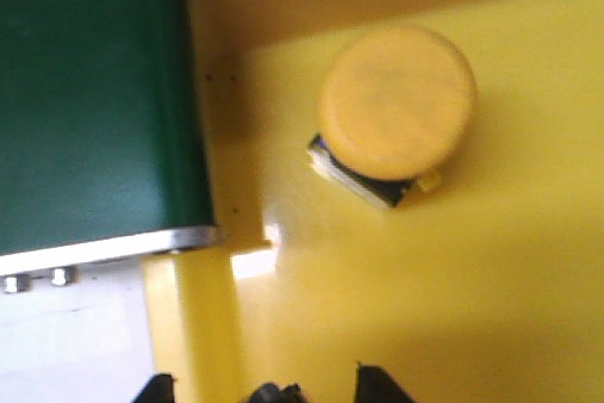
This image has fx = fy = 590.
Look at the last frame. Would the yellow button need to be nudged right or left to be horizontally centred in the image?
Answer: left
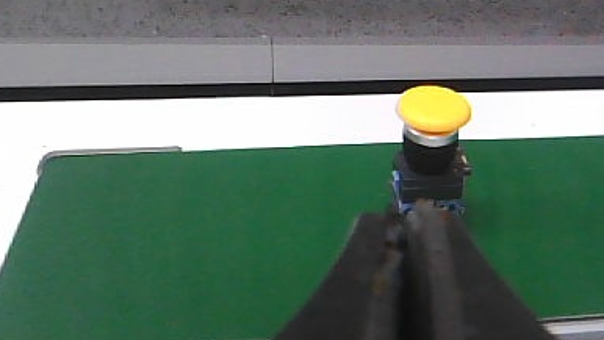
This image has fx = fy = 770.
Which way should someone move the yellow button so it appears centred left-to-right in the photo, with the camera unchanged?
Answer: left
